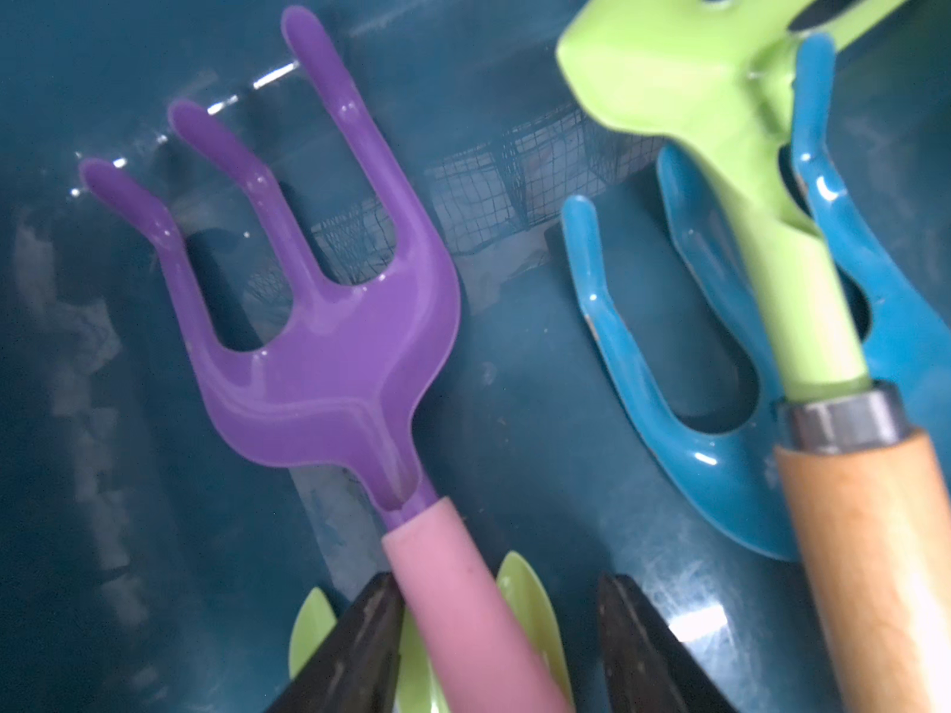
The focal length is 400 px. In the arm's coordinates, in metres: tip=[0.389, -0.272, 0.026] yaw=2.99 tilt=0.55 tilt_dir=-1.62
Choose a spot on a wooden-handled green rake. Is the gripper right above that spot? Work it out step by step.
Wooden-handled green rake: at (858, 542)
Spot straight below the gripper: (497, 589)
Error right in the image ~ 0.062 m
Error up in the image ~ 0.020 m
Image right, in the arm's axes = (cos(yaw), sin(yaw)) = (cos(2.99), sin(2.99)) = (-0.989, 0.151)
Image up, in the arm's axes = (-sin(yaw), cos(yaw)) = (-0.151, -0.989)
Move = error right * image right + error up * image up = 0.062 * (-0.989, 0.151) + 0.020 * (-0.151, -0.989) = (-0.064, -0.010) m
Goal = tip + move = (0.389, -0.272) + (-0.064, -0.010) = (0.325, -0.282) m
Distance to move = sqrt((-0.064)**2 + (-0.010)**2) = 0.065 m
Lined up (within 0.02 m)? 0.065 >= 0.02, so no
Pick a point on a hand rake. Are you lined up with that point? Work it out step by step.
Hand rake: at (317, 371)
Spot straight below the gripper: (497, 589)
Error right in the image ~ -0.044 m
Error up in the image ~ 0.048 m
Image right, in the arm's axes = (cos(yaw), sin(yaw)) = (cos(2.99), sin(2.99)) = (-0.989, 0.151)
Image up, in the arm's axes = (-sin(yaw), cos(yaw)) = (-0.151, -0.989)
Move = error right * image right + error up * image up = -0.044 * (-0.989, 0.151) + 0.048 * (-0.151, -0.989) = (0.036, -0.054) m
Goal = tip + move = (0.389, -0.272) + (0.036, -0.054) = (0.425, -0.326) m
Distance to move = sqrt(0.036**2 + (-0.054)**2) = 0.065 m
Lined up (within 0.02 m)? 0.065 >= 0.02, so no
